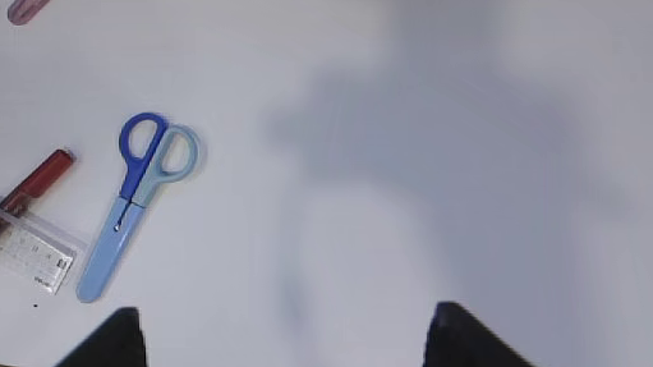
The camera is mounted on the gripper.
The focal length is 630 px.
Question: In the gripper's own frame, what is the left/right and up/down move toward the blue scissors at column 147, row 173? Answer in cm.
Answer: 7.7 centimetres to the left; 7.5 centimetres down.

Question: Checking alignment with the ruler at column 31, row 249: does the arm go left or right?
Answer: Left.

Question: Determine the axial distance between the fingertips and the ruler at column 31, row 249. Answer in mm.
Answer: 248 millimetres.

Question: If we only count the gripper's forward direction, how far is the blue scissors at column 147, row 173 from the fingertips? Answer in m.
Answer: 0.255 metres.

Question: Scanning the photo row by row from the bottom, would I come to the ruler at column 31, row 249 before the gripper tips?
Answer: No.

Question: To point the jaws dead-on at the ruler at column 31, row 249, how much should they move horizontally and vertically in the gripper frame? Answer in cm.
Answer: 15.2 centimetres to the left; 12.3 centimetres down.

